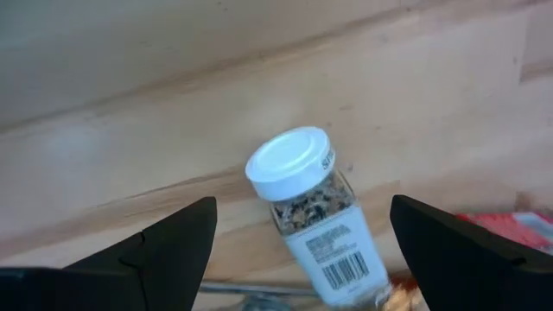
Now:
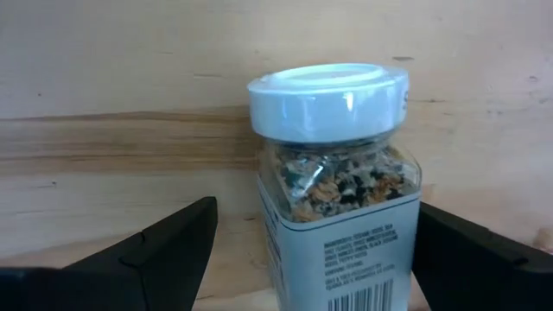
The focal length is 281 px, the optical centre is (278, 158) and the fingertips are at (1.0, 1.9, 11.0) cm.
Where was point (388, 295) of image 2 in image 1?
[360, 259]
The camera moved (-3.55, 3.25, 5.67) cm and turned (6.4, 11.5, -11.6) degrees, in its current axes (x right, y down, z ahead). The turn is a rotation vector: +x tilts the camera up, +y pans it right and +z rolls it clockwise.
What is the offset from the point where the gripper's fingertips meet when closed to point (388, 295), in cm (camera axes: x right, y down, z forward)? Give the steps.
Match in image 1: (360, 259)
Lens distortion: small
With the camera's turn undone = (360, 259) rotated by (-6.4, -11.5, 11.6) degrees = (279, 301)
Disparity in x = 279 - 388 = -109 px
Pixels from centre = 279 - 278 = 1 px
Depth = (focal length * move right - pixels from centre * move ahead) / disparity = (281 * (-3.55) - 1 * 5.67) / (-109) = (-997.55 - 5.67) / (-109) = -1003.22 / (-109) = 9.2 cm
Right of the camera = (x - centre x) * depth / focal length = (388 - 278) * 9.2 / 281 = 3.6 cm
Down from the camera = (y - centre y) * depth / focal length = (295 - 158) * 9.2 / 281 = 4.5 cm
From the fingertips = (right, down, depth) - fingertips = (3.6, 4.5, 9.2) - (1.0, 1.9, 11.0) = (2.6, 2.6, -1.8) cm
If I closed now, would that point be between the fingertips? no
